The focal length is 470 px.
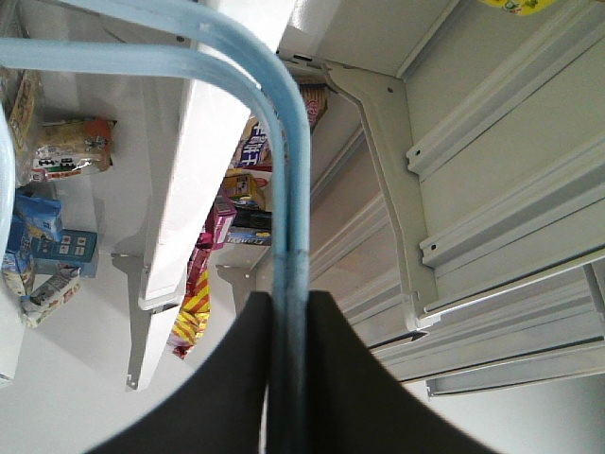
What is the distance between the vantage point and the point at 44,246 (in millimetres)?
1115

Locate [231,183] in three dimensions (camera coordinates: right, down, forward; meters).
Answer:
(-0.109, -0.042, 0.828)

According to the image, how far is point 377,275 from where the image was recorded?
672 millimetres

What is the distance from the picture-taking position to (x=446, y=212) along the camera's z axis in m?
0.530

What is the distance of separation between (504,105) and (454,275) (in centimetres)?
18.3

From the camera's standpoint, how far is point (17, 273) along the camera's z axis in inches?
35.36

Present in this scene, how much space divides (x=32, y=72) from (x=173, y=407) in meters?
0.716

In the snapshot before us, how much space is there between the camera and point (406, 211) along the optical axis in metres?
0.567

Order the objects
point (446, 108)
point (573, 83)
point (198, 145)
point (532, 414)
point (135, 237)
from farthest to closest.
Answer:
point (532, 414) → point (135, 237) → point (446, 108) → point (573, 83) → point (198, 145)

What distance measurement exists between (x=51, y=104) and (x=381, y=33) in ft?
1.660

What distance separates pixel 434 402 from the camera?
1473mm

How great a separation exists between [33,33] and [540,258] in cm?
70.3

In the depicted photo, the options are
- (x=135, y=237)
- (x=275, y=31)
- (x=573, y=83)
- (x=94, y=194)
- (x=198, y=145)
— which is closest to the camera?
(x=275, y=31)

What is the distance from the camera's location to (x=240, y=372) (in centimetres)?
8.0

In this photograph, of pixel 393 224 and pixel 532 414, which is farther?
pixel 532 414

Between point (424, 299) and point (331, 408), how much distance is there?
18.48 inches

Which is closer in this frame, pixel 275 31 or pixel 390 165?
pixel 275 31

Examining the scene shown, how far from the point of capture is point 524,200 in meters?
0.407

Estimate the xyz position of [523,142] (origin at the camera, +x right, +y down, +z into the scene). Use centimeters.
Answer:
(21.0, -6.0, 42.8)

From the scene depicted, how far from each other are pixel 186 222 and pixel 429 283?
333mm

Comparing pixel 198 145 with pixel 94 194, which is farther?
pixel 94 194

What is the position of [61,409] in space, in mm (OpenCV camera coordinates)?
(-619, 542, 1265)

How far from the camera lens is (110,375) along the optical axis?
1.337 meters
